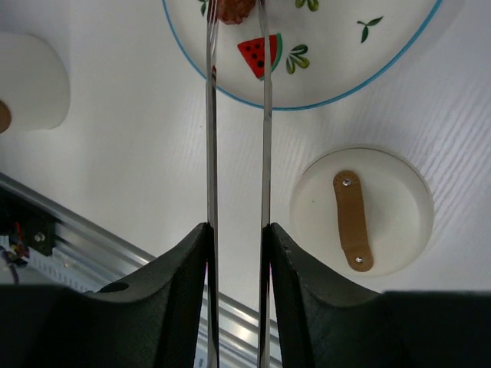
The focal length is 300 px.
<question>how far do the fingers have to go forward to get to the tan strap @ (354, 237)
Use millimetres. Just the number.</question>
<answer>29</answer>
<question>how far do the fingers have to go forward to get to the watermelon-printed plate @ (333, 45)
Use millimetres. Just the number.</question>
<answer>133</answer>
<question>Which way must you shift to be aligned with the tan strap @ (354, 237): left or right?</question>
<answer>right</answer>
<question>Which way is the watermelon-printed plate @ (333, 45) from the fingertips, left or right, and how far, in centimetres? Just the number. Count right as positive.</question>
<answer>6.7</answer>
